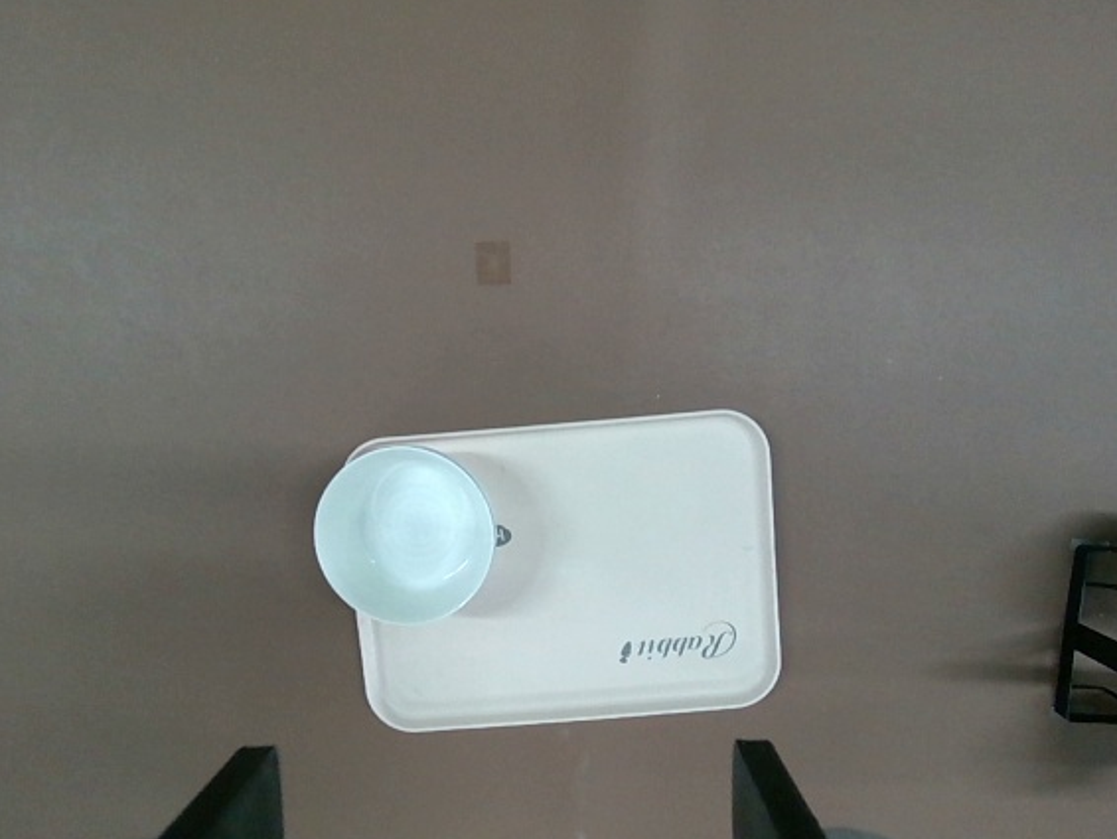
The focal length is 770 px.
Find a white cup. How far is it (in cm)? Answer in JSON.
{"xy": [395, 535], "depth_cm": 54.5}
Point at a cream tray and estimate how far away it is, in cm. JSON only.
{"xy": [614, 559], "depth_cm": 55.9}
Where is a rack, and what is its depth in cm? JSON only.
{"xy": [1106, 640], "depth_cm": 51.7}
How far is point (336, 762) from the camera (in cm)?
58.3
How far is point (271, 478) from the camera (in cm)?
55.8
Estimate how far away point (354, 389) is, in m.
0.55
